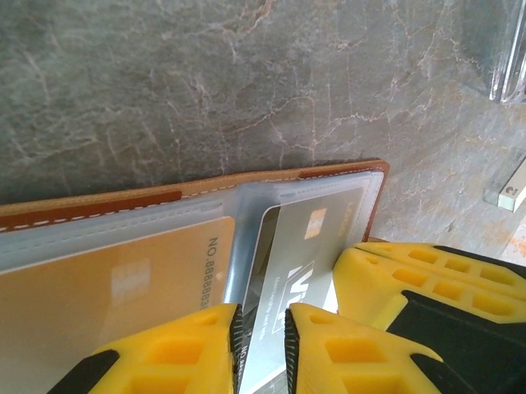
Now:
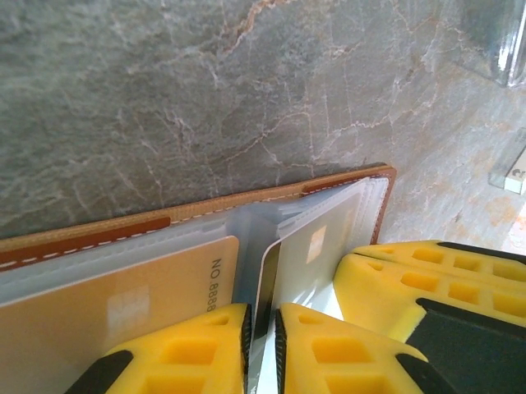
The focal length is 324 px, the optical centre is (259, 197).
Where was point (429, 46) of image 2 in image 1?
[426, 52]
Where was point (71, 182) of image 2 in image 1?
[105, 128]
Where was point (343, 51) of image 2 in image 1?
[346, 45]
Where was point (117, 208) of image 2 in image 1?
[140, 158]
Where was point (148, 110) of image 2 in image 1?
[175, 73]
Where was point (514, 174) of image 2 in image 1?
[507, 191]
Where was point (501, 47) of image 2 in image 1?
[495, 63]
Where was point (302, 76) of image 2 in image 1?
[309, 63]
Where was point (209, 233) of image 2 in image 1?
moved
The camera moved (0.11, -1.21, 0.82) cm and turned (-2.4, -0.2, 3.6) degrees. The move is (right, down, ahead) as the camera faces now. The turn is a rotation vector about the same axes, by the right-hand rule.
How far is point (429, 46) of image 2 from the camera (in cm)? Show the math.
In image 1: (426, 52)
Lens distortion: small
Corrected for the turn = (426, 52) rotated by (2.4, 0.2, -3.6) degrees = (421, 25)
Parallax in y = 25 - 46 = -21 px
Pixels from centre = 25 - 197 = -172 px
Depth = (focal length · move down - pixels from centre · move ahead) / parallax = (324 · (-1.21) - (-172) · 0.82) / (-21) = (-392.04 - (-141.04)) / (-21) = -251 / (-21) = 12.0 cm
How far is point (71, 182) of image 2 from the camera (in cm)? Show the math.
In image 1: (105, 128)
Lens distortion: small
Corrected for the turn = (105, 128) rotated by (2.4, 0.2, -3.6) degrees = (100, 124)
Parallax in y = 124 - 182 = -58 px
Pixels from centre = 124 - 197 = -73 px
Depth = (focal length · move down - pixels from centre · move ahead) / parallax = (324 · (-1.21) - (-73) · 0.82) / (-58) = (-392.04 - (-59.86)) / (-58) = -332.18 / (-58) = 5.7 cm
